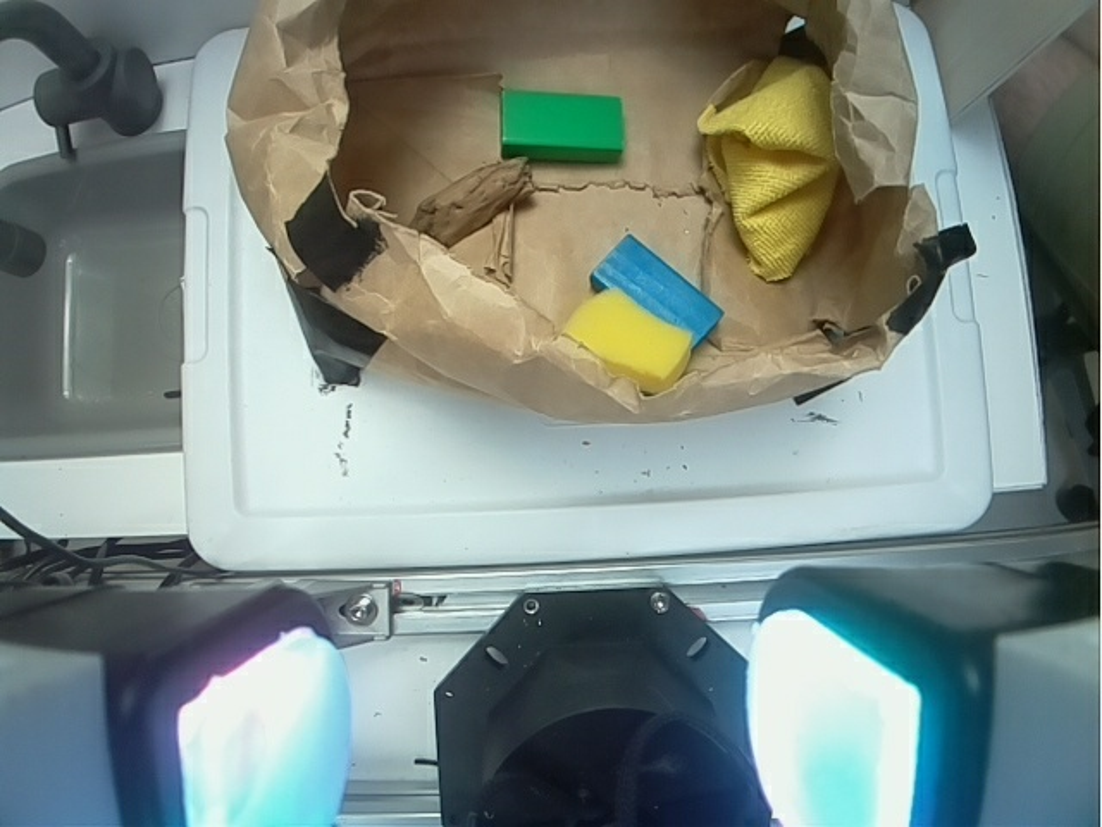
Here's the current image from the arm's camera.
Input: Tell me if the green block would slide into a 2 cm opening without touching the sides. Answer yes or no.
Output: no
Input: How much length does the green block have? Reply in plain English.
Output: The estimated length of the green block is 6.1 cm.
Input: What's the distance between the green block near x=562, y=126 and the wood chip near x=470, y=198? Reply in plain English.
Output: The vector from the green block to the wood chip has a length of 5.9 cm.
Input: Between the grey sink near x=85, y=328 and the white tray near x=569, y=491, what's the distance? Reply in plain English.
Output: The distance separating the grey sink and the white tray is roughly 28.4 cm.
